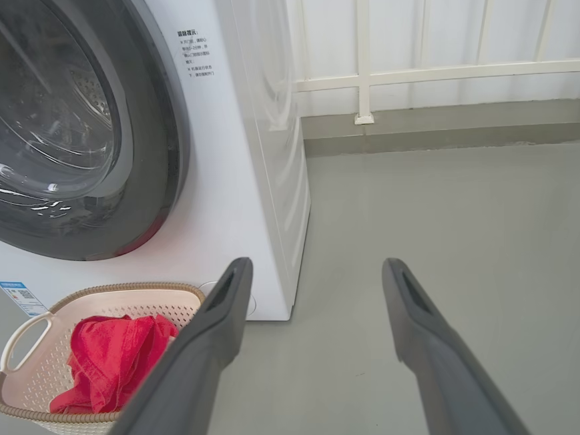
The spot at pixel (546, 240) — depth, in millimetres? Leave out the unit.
694

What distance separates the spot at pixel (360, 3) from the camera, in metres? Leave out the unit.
1.020

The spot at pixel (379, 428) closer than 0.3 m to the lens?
No.

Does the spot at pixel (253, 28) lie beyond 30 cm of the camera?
Yes.

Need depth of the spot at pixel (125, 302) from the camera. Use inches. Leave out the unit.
23.5

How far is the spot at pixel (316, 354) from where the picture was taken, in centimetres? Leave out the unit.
56.2

